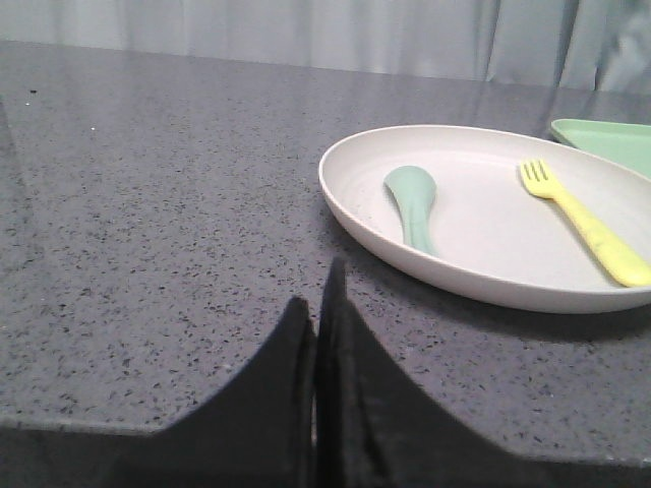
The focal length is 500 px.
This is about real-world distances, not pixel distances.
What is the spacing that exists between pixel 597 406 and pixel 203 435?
0.19 metres

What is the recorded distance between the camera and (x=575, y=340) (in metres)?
0.23

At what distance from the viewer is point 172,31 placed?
2.381ft

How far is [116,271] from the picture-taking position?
25.1 centimetres

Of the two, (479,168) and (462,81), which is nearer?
(479,168)

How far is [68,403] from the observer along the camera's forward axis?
0.18 m

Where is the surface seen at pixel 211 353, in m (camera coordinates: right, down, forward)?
(-0.047, 0.054, 0.205)

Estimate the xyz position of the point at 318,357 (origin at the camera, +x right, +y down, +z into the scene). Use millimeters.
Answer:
(-2, 29, 108)

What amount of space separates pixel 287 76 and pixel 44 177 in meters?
0.40

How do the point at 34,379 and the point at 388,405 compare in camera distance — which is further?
the point at 34,379

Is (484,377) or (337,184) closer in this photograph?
(484,377)

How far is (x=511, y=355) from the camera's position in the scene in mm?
218

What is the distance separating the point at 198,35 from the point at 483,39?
414 mm

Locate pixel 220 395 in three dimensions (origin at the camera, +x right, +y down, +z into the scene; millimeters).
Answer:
(-15, 25, 72)

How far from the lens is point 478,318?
23.9 cm

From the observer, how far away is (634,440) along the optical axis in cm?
18.2

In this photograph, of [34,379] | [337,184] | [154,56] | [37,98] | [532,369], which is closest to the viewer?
[34,379]

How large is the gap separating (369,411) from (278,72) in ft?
2.21

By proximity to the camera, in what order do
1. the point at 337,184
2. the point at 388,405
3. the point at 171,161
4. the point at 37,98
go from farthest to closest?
the point at 37,98 → the point at 171,161 → the point at 337,184 → the point at 388,405

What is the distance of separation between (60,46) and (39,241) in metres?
0.59

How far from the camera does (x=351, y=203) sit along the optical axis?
1.079ft

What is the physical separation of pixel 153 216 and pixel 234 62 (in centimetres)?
49.0

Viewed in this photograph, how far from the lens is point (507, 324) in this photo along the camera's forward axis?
237 millimetres
